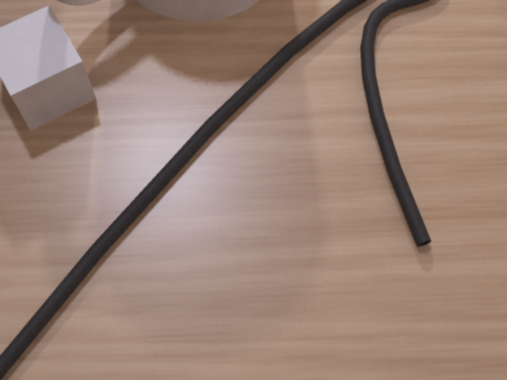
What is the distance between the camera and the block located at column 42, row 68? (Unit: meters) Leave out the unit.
0.297

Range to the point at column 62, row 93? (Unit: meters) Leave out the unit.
0.310

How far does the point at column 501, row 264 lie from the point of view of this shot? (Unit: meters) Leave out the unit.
0.300

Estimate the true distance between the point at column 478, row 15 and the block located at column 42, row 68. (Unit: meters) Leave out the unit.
0.185

